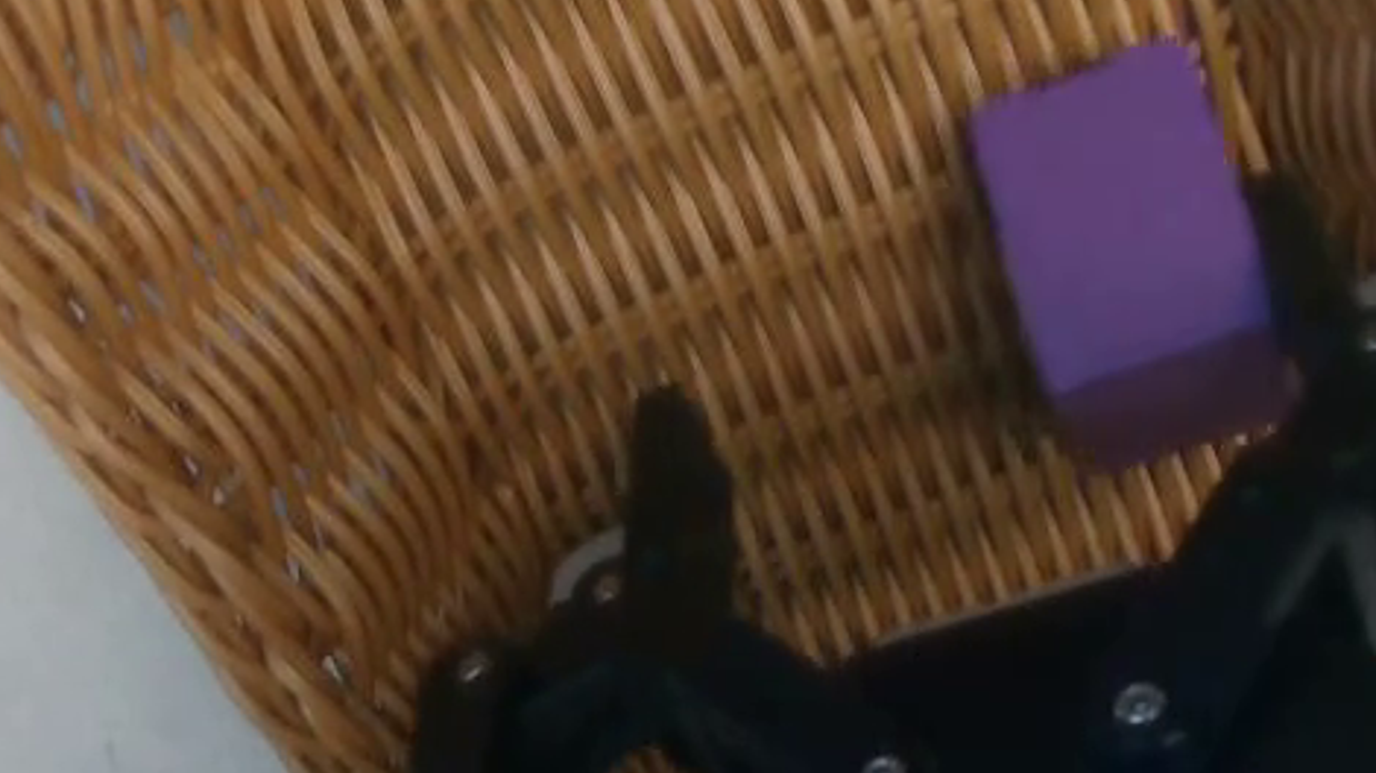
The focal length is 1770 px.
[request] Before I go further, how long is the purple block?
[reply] Roughly 5.2 cm.
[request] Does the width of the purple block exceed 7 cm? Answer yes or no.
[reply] No.
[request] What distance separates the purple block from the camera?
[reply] Roughly 23.1 cm.
